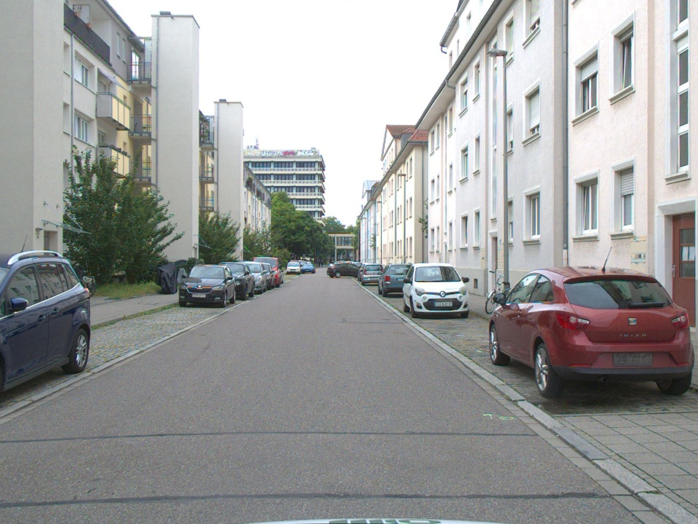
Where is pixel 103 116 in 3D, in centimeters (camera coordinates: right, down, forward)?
(-1341, -755, 3832)

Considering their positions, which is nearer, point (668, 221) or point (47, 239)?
point (668, 221)

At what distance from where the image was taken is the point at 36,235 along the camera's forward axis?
2078 cm

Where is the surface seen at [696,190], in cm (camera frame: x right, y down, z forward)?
(652, -128, 1326)

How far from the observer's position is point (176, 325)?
18.0 meters

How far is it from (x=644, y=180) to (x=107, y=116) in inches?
1217

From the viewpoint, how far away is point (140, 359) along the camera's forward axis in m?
11.5

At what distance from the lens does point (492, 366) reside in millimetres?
10258

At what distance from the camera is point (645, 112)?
14985 mm

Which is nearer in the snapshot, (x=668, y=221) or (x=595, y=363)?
(x=595, y=363)

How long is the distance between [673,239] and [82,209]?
22.7 metres

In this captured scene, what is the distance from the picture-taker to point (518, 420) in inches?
271

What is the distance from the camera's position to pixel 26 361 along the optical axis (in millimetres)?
8367

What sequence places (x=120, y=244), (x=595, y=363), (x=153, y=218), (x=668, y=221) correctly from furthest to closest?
(x=153, y=218) → (x=120, y=244) → (x=668, y=221) → (x=595, y=363)

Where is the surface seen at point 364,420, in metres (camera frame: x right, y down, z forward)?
(0.14, 1.44, 6.71)

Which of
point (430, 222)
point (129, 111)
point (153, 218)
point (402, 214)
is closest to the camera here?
point (153, 218)

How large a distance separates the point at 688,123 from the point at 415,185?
41.2 m

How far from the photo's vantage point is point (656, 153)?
1482 cm

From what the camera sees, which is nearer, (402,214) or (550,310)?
(550,310)

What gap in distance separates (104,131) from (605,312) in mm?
39020

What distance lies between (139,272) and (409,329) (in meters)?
22.9

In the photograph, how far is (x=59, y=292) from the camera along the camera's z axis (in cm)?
956

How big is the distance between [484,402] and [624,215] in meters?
10.6
